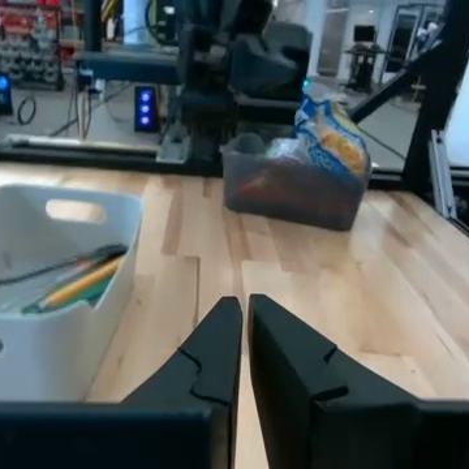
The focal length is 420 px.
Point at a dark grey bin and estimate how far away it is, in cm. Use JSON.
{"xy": [293, 196], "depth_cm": 55.6}
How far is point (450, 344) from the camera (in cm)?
35.8
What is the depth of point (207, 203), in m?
0.607
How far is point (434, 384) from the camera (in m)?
0.313
